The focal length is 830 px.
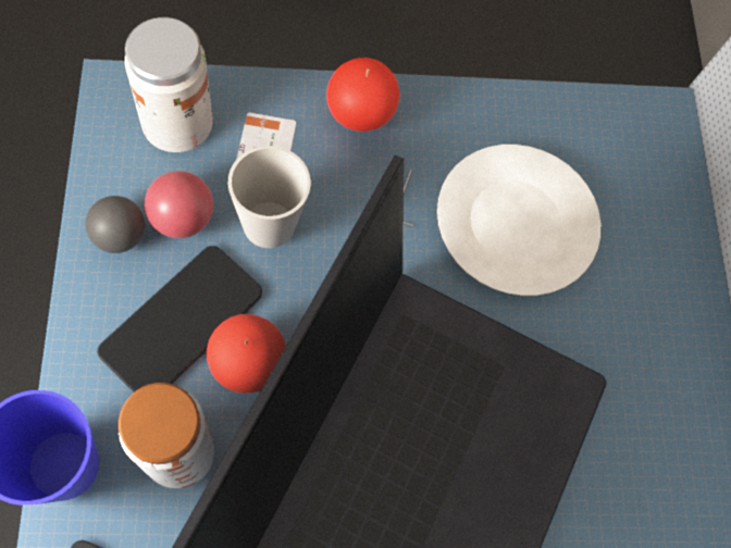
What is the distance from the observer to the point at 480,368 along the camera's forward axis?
80.7cm

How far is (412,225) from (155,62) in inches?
11.95

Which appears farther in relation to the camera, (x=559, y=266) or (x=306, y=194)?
(x=559, y=266)

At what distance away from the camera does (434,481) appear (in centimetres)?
76.4

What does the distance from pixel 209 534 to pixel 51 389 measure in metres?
0.28

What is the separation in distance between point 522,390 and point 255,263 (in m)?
0.29

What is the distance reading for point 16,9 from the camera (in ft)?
6.54

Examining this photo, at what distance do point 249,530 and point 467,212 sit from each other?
1.296 feet

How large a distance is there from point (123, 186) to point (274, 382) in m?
0.37

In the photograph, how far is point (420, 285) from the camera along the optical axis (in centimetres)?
83.2

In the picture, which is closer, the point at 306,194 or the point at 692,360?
the point at 306,194

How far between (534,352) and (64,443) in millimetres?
454

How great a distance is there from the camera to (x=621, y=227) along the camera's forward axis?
894mm

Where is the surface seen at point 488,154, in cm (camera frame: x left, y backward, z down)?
(-13.2, -89.2, -12.7)

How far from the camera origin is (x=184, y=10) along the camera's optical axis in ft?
6.71

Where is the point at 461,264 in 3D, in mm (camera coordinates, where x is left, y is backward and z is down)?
(-97, -841, -9)

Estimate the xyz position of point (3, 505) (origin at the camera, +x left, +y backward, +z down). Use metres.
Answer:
(0.707, -1.589, 0.452)

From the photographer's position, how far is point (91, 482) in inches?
28.84

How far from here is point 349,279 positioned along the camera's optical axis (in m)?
0.64

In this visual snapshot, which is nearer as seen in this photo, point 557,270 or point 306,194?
point 306,194

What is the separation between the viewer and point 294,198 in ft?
2.70
